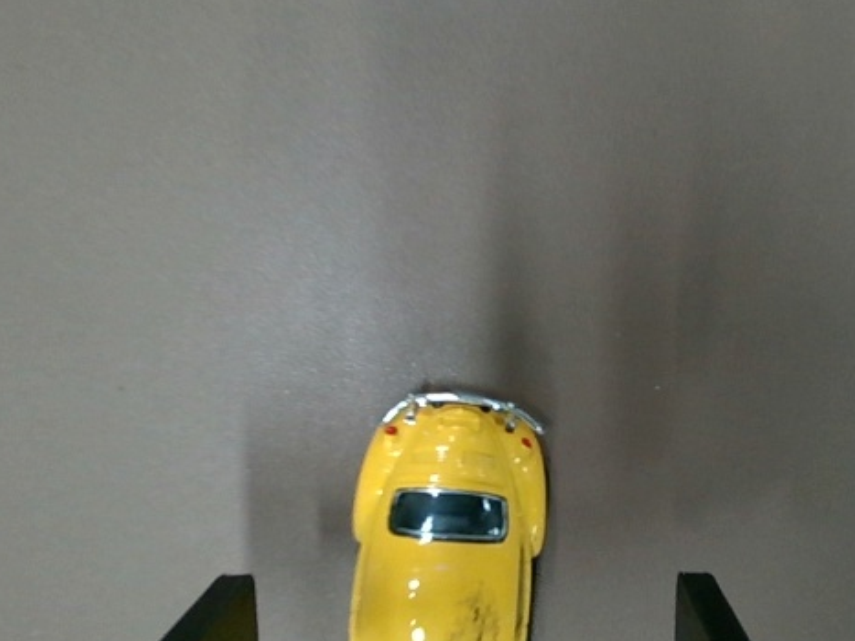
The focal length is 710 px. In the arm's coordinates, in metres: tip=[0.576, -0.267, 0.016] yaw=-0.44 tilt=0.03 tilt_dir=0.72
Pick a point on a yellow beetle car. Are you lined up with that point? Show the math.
Yellow beetle car: pixel (453, 489)
Where the gripper would land: (468, 587)
Gap right in the picture ≈ -0.003 m
Gap up in the picture ≈ 0.026 m
Picture right, in the arm's axes = (cos(yaw), sin(yaw)) = (cos(-0.44), sin(-0.44)) = (0.905, -0.426)
Picture up, in the arm's axes = (-sin(yaw), cos(yaw)) = (0.426, 0.905)
Move = gap right × picture right + gap up × picture up = -0.003 × (0.905, -0.426) + 0.026 × (0.426, 0.905) = (0.008, 0.025) m
Goal = tip + move = (0.576, -0.267) + (0.008, 0.025) = (0.584, -0.242) m
Distance to move = √(0.008² + 0.025²) = 0.026 m
Lined up (within 0.02 m)? 0.026 ≥ 0.02, so no
